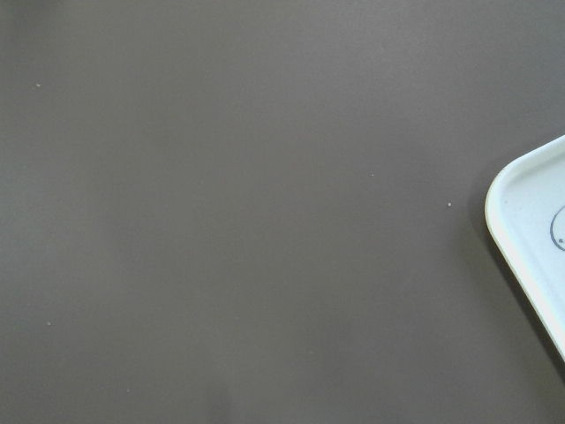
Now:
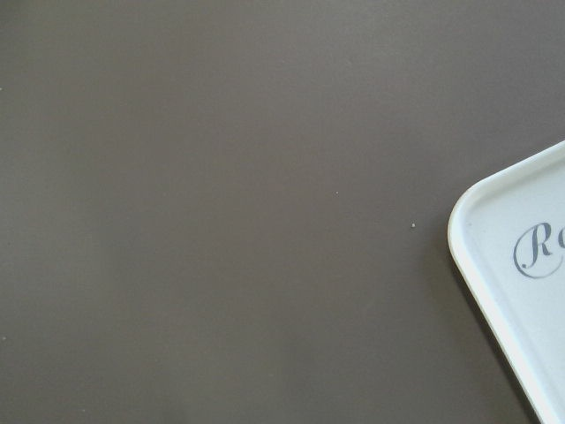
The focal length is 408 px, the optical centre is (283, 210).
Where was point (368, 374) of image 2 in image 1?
[408, 350]
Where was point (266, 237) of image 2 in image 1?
[303, 220]
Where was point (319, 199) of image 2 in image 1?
[355, 182]
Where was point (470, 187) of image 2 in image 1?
[506, 166]
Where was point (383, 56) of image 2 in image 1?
[415, 42]
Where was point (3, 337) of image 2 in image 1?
[48, 324]
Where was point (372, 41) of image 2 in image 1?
[404, 27]
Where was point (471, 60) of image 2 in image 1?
[503, 43]
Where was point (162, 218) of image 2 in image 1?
[201, 205]
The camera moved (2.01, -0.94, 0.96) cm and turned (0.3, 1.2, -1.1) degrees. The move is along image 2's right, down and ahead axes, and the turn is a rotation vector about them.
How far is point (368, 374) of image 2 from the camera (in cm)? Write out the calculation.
Match in image 1: (408, 350)
Lens distortion: small
Without the rotation = (408, 350) rotated by (-0.3, -1.2, 1.1) degrees = (396, 354)
Parallax in x = 396 - 368 = 28 px
Pixels from centre = 396 - 283 = 113 px
Depth = (focal length * move right - pixels from centre * move ahead) / parallax = (408 * 2.01 - 113 * 0.96) / 28 = (820.08 - 108.48) / 28 = 711.6 / 28 = 25.4 cm
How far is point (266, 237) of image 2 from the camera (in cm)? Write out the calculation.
Match in image 1: (303, 220)
Lens distortion: small
Without the rotation = (303, 220) rotated by (-0.3, -1.2, 1.1) degrees = (294, 222)
Parallax in x = 294 - 266 = 28 px
Pixels from centre = 294 - 283 = 11 px
Depth = (focal length * move right - pixels from centre * move ahead) / parallax = (408 * 2.01 - 11 * 0.96) / 28 = (820.08 - 10.56) / 28 = 809.52 / 28 = 28.9 cm
